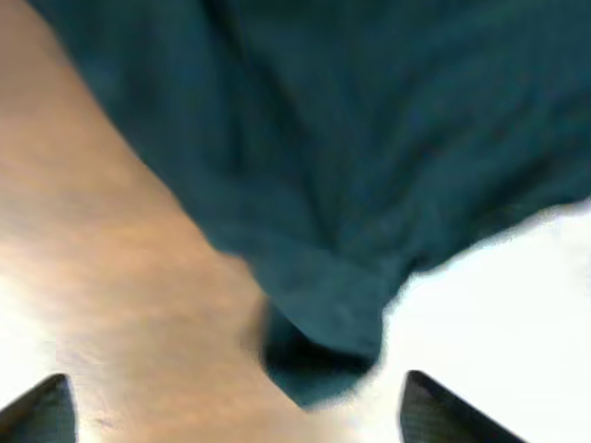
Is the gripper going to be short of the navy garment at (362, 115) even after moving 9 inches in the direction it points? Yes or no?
No.
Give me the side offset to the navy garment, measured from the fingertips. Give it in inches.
Right 2 inches.
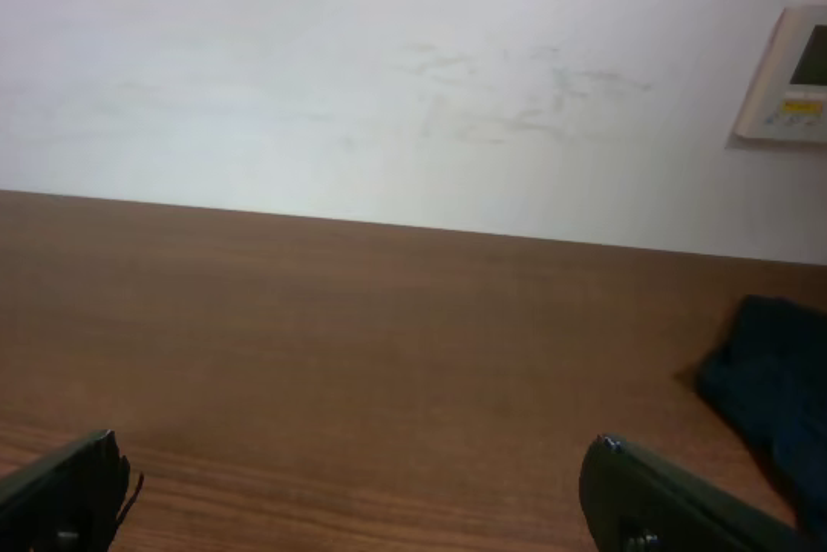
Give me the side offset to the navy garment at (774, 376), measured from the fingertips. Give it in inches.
Right 12 inches.
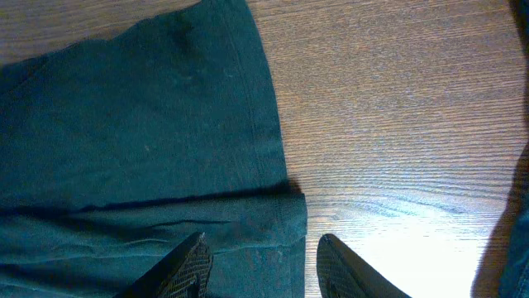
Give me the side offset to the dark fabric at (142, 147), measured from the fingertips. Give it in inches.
Left 4 inches.
